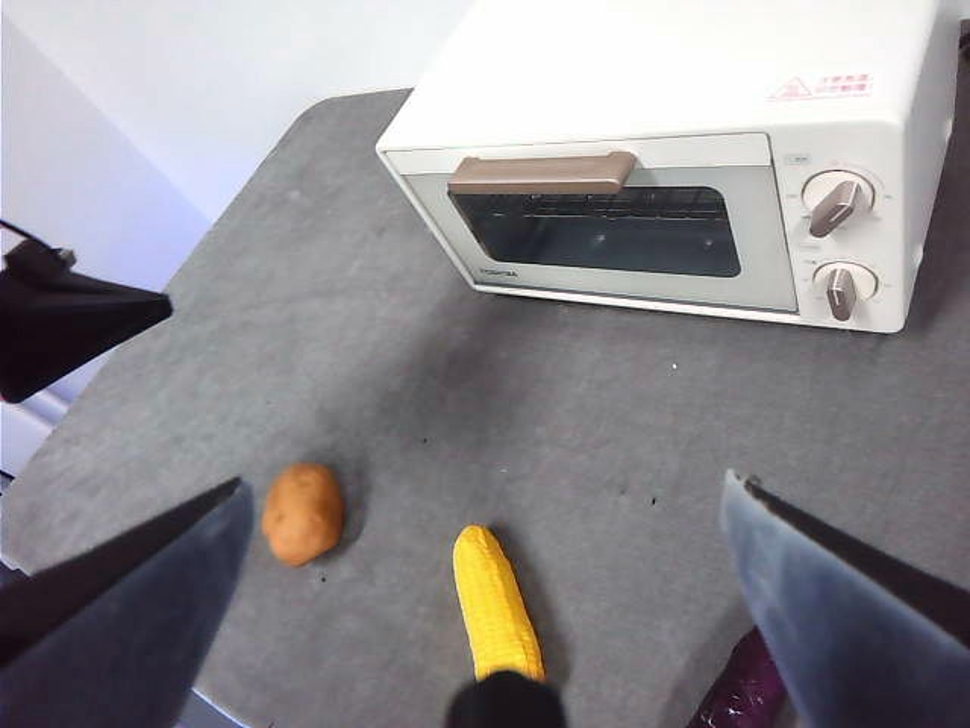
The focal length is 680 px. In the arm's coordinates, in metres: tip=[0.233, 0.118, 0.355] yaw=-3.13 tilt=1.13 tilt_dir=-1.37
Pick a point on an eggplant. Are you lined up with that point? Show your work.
Eggplant: pixel (740, 692)
Spot straight below the gripper: below the picture
Offset right in the picture ≈ 0.026 m
Offset up in the picture ≈ 0.046 m
Picture right, in the arm's axes = (cos(yaw), sin(yaw)) = (cos(-3.13), sin(-3.13)) = (-1.000, -0.012)
Picture up, in the arm's axes = (-sin(yaw), cos(yaw)) = (0.012, -1.000)
Move = offset right × picture right + offset up × picture up = 0.026 × (-1.000, -0.012) + 0.046 × (0.012, -1.000) = (-0.025, -0.046) m
Target = tip + move = (0.233, 0.118) + (-0.025, -0.046) = (0.208, 0.072) m
Length of the move = √((-0.025)² + (-0.046)²) = 0.052 m
Lined up (within 0.02 m)? 0.052 ≥ 0.02, so no
